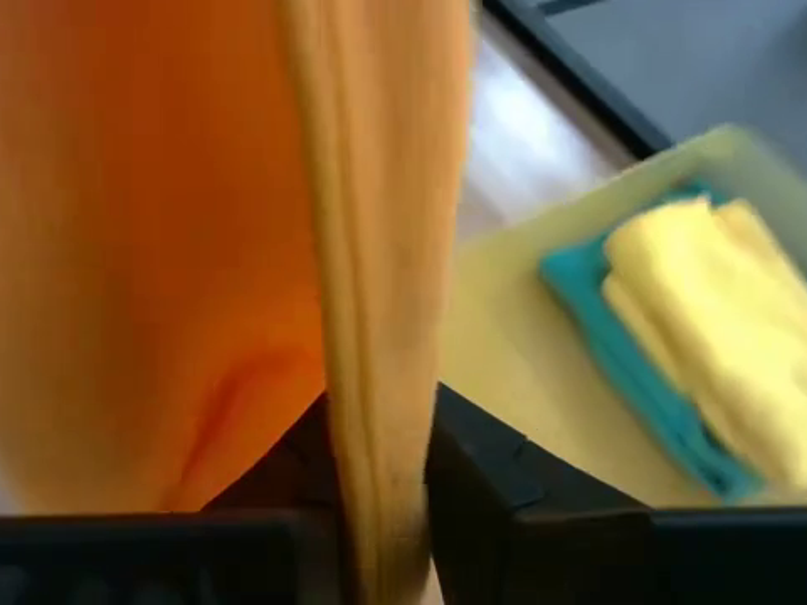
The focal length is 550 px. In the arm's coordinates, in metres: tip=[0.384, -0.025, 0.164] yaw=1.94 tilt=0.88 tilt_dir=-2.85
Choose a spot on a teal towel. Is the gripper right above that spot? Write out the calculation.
Teal towel: pixel (574, 268)
Spot straight below the gripper: (333, 524)
Gap right in the picture ≈ 0.142 m
Gap up in the picture ≈ 0.142 m
Picture right, in the arm's axes = (cos(yaw), sin(yaw)) = (cos(1.94), sin(1.94)) = (-0.361, 0.933)
Picture up, in the arm's axes = (-sin(yaw), cos(yaw)) = (-0.933, -0.361)
Move = gap right · picture right + gap up · picture up = 0.142 · (-0.361, 0.933) + 0.142 · (-0.933, -0.361) = (-0.184, 0.081) m
New position = tip + move = (0.384, -0.025) + (-0.184, 0.081) = (0.200, 0.056) m
Distance to move = √((-0.184)² + 0.081²) = 0.201 m
Lined up (within 0.02 m)? 0.201 ≥ 0.02, so no
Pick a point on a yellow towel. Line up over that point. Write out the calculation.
Yellow towel: pixel (738, 333)
Spot straight below the gripper: (333, 524)
Gap right in the picture ≈ 0.203 m
Gap up in the picture ≈ 0.086 m
Picture right, in the arm's axes = (cos(yaw), sin(yaw)) = (cos(1.94), sin(1.94)) = (-0.361, 0.933)
Picture up, in the arm's axes = (-sin(yaw), cos(yaw)) = (-0.933, -0.361)
Move = gap right · picture right + gap up · picture up = 0.203 · (-0.361, 0.933) + 0.086 · (-0.933, -0.361) = (-0.154, 0.158) m
New position = tip + move = (0.384, -0.025) + (-0.154, 0.158) = (0.230, 0.133) m
Distance to move = √((-0.154)² + 0.158²) = 0.221 m
Lined up before moving (within 0.02 m)? 0.221 ≥ 0.02, so no
